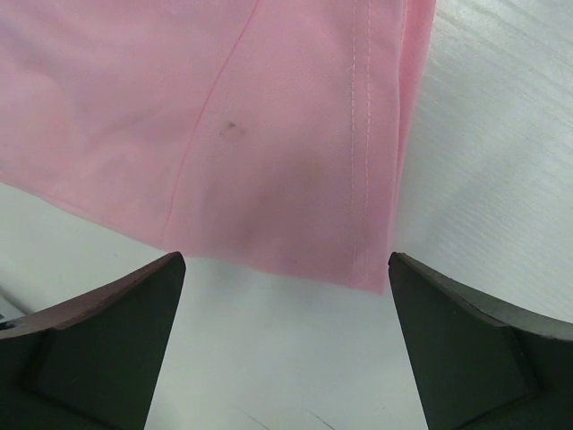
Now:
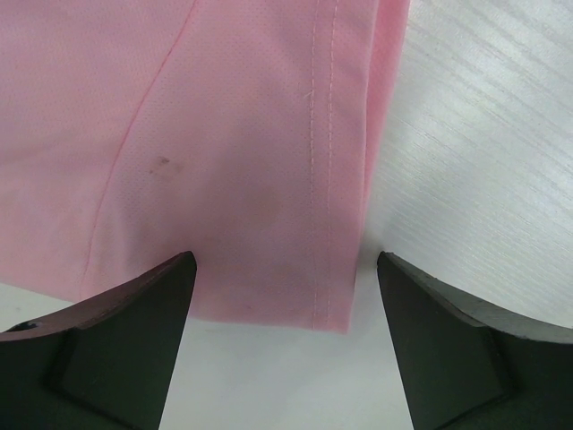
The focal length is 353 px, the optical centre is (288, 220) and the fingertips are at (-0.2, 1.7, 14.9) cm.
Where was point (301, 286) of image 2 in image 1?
[341, 244]
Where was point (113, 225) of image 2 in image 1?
[191, 181]
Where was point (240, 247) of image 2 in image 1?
[290, 204]
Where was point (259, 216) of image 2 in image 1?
[307, 177]
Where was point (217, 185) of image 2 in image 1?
[273, 150]
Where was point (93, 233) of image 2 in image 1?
[176, 188]
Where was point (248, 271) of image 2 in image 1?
[296, 226]
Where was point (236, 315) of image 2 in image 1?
[284, 267]
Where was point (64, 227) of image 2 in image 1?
[156, 183]
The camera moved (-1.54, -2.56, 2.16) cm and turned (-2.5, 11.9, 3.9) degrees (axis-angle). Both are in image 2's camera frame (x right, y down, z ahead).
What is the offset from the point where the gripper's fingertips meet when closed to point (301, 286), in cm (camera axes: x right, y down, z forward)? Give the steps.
Same point in image 1: (341, 244)
Lens distortion: small
Corrected for the turn = (341, 244) rotated by (2.5, -11.9, -3.9) degrees = (268, 227)
Shift in y = 227 - 286 = -59 px
Pixels from centre = 227 - 220 = 7 px
Depth = (focal length * move down - pixels from centre * move ahead) / shift = (353 * (-2.56) - 7 * 2.16) / (-59) = (-903.68 - 15.12) / (-59) = -918.8 / (-59) = 15.6 cm
Right of the camera = (x - centre x) * depth / focal length = (301 - 288) * 15.6 / 353 = 0.6 cm
Down from the camera = (y - centre y) * depth / focal length = (286 - 220) * 15.6 / 353 = 2.9 cm
From the fingertips = (right, down, depth) - fingertips = (0.6, 2.9, 15.6) - (-0.2, 1.7, 14.9) = (0.8, 1.2, 0.7) cm
Between the fingers? maybe
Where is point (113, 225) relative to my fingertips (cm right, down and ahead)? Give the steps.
Same point in image 1: (191, 181)
Lens distortion: small
Corrected for the turn = (191, 181) rotated by (2.5, -11.9, -3.9) degrees = (102, 171)
Shift in y = 171 - 225 = -54 px
Pixels from centre = 171 - 220 = -49 px
Depth = (focal length * move down - pixels from centre * move ahead) / shift = (353 * (-2.56) - (-49) * 2.16) / (-54) = (-903.68 - (-105.84)) / (-54) = -797.84 / (-54) = 14.8 cm
Right of the camera = (x - centre x) * depth / focal length = (113 - 288) * 14.8 / 353 = -7.3 cm
Down from the camera = (y - centre y) * depth / focal length = (225 - 220) * 14.8 / 353 = 0.2 cm
From the fingertips = (right, down, depth) - fingertips = (-7.3, 0.2, 14.8) - (-0.2, 1.7, 14.9) = (-7.1, -1.5, -0.1) cm
Between the fingers? no
